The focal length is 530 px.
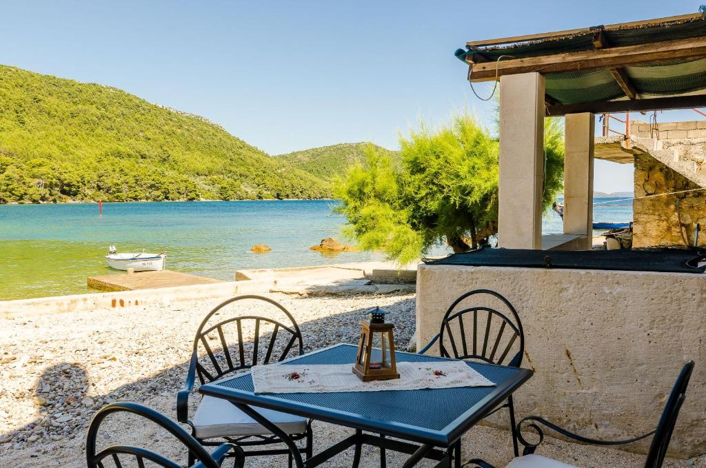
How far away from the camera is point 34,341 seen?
4797mm

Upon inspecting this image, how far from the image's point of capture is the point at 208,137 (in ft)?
237

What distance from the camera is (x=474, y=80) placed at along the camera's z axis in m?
4.30

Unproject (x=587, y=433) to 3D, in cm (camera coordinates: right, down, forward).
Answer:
(114, 96, 256)

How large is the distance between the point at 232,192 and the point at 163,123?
12.8 metres

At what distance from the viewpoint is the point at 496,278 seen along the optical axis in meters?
2.69

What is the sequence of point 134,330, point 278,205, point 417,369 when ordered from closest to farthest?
point 417,369 < point 134,330 < point 278,205

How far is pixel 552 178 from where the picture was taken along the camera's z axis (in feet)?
27.8

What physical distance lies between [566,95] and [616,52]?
2.46m

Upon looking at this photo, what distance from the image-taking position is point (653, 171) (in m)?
8.34

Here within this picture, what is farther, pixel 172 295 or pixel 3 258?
pixel 3 258

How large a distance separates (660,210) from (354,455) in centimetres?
780

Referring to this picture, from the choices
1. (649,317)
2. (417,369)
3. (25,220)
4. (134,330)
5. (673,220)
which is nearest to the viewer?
(417,369)

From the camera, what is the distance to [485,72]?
4215 mm

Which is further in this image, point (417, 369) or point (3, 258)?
point (3, 258)

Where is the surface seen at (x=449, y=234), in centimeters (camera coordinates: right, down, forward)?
(157, 1, 855)

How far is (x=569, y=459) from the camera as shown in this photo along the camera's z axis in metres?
2.52

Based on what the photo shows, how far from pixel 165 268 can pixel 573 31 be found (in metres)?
17.7

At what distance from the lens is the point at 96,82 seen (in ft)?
237

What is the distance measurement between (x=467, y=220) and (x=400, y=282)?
189 centimetres

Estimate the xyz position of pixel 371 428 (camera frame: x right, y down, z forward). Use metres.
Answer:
(0.05, 0.48, 1.31)

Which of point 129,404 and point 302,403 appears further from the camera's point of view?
point 302,403

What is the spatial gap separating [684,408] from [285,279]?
7567 millimetres
